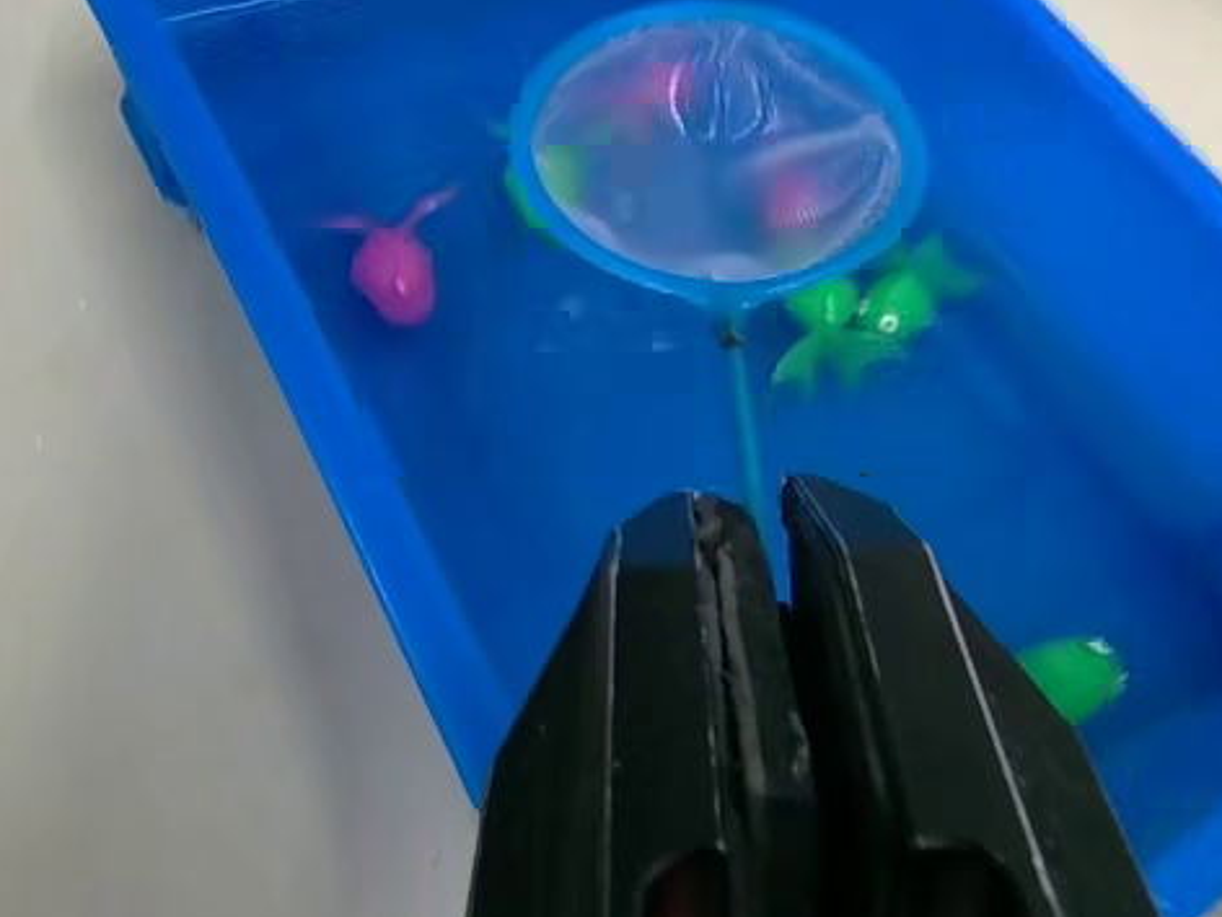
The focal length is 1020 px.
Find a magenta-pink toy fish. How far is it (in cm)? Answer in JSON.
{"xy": [392, 273], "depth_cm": 21.8}
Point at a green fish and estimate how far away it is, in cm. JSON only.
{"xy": [1075, 674], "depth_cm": 19.8}
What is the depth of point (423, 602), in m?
0.141
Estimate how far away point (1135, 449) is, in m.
0.229
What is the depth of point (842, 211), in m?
0.182
